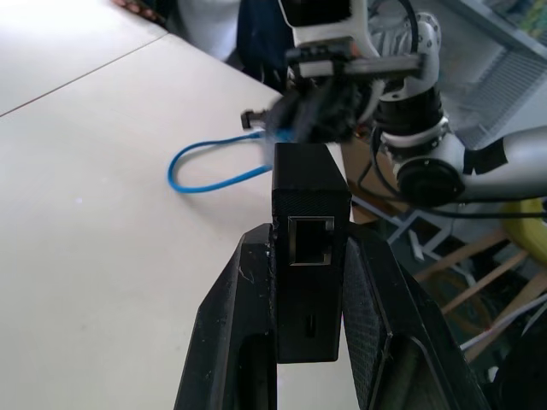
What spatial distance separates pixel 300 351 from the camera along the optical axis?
98mm

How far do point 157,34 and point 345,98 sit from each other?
54.1cm

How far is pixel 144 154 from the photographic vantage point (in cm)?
35.3

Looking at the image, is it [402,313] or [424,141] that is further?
[424,141]

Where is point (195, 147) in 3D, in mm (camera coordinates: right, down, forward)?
(-91, -71, 401)

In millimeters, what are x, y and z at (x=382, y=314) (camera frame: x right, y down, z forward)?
(20, 20, 62)

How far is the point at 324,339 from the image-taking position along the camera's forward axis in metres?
0.096

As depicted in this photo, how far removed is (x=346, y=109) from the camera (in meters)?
0.196

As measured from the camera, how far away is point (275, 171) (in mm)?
97

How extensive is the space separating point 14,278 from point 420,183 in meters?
0.323

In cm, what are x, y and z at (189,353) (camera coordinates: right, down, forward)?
(-1.5, 2.6, 6.0)

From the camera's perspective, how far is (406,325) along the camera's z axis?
6.0 centimetres

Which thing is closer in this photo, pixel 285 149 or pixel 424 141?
pixel 285 149

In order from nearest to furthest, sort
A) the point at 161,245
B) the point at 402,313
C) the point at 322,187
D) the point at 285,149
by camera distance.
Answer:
the point at 402,313, the point at 322,187, the point at 285,149, the point at 161,245

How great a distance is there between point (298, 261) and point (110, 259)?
205 millimetres

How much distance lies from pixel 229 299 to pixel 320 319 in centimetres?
3.8

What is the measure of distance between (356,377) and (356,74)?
16.2 centimetres

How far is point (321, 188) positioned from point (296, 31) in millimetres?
145

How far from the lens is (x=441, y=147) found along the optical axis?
30.3 centimetres

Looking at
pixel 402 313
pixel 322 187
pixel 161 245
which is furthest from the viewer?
pixel 161 245

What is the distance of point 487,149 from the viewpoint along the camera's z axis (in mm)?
306

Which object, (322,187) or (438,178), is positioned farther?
(438,178)

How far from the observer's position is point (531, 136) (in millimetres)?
289
